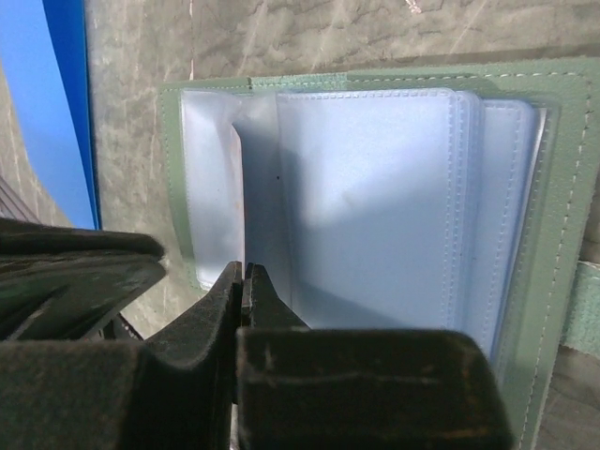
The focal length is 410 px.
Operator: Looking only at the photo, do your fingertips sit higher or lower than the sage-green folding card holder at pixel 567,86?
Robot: The fingertips are lower in the photo.
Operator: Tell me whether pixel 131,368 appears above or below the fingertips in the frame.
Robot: In the frame, pixel 131,368 is below the fingertips.
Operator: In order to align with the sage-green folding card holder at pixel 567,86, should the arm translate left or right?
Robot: Horizontally, the sage-green folding card holder at pixel 567,86 is offset from the gripper to the right.
